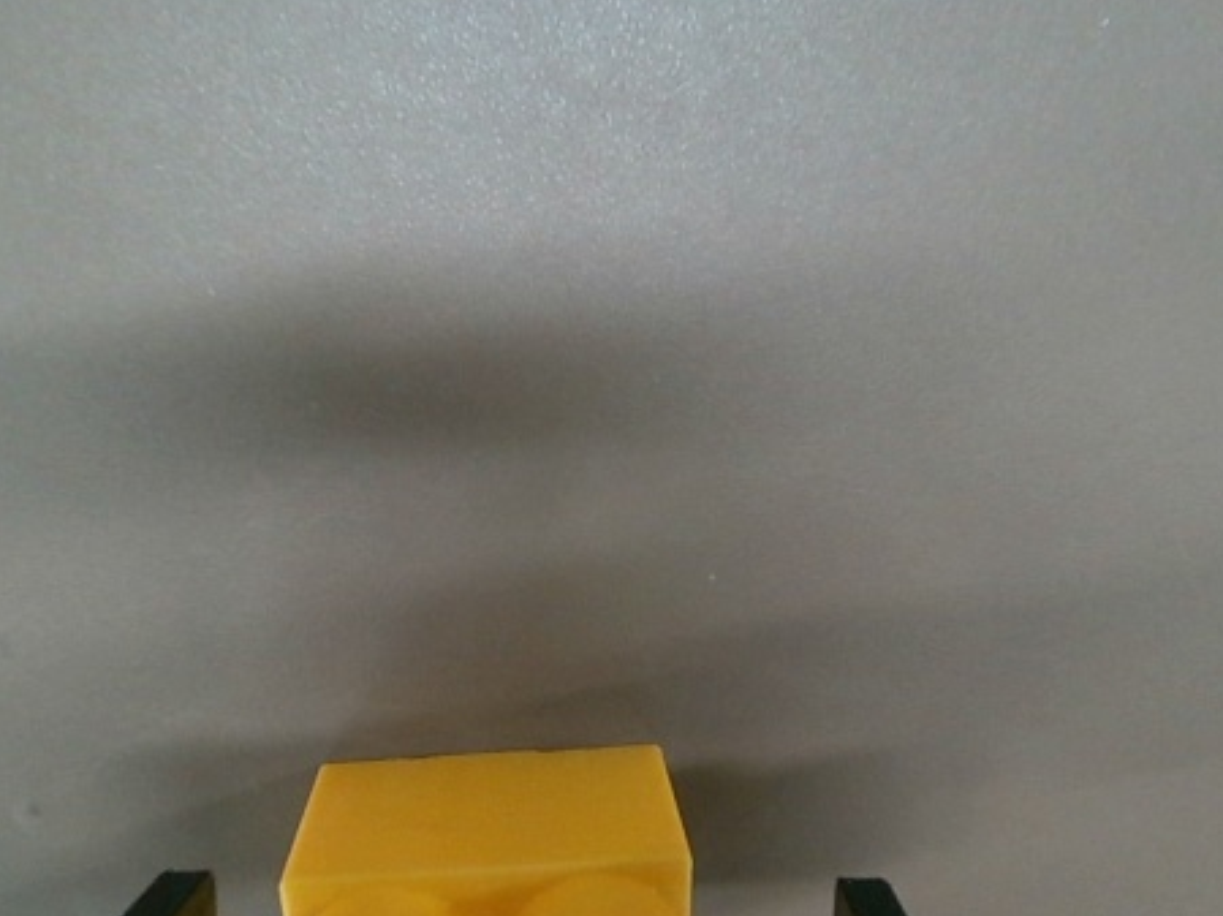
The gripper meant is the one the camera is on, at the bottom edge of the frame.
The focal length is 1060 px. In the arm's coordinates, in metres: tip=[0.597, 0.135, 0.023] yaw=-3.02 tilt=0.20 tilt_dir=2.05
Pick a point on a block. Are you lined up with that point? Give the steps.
Block: pixel (468, 898)
Going straight down, the gripper lands at: (528, 877)
Offset right in the picture ≈ -0.009 m
Offset up in the picture ≈ -0.003 m
Picture right, in the arm's axes = (cos(yaw), sin(yaw)) = (cos(-3.02), sin(-3.02)) = (-0.993, -0.121)
Picture up, in the arm's axes = (-sin(yaw), cos(yaw)) = (0.121, -0.993)
Move = offset right × picture right + offset up × picture up = -0.009 × (-0.993, -0.121) + (-0.003) × (0.121, -0.993) = (0.009, 0.004) m
New position = tip + move = (0.597, 0.135) + (0.009, 0.004) = (0.606, 0.139) m
Length of the move = √(0.009² + 0.004²) = 0.010 m
Lined up (within 0.02 m)? 0.010 < 0.02, so yes
